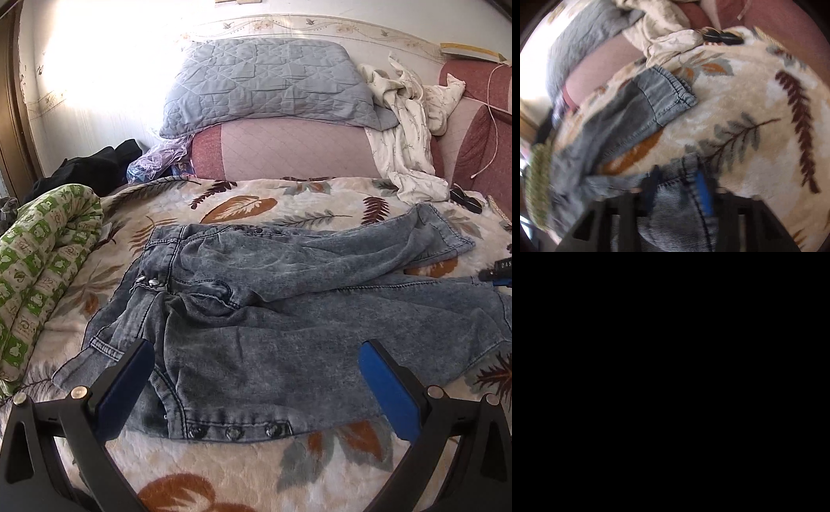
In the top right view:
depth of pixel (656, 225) About 85 mm.
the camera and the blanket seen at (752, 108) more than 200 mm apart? Nope.
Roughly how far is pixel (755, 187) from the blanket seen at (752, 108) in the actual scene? About 96 mm.
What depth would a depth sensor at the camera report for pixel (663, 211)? About 99 mm.
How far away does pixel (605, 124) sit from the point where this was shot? About 172 mm.
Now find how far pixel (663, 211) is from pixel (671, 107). About 131 mm.
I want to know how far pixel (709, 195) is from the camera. About 69 mm.
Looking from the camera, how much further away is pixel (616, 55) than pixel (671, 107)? About 161 mm.
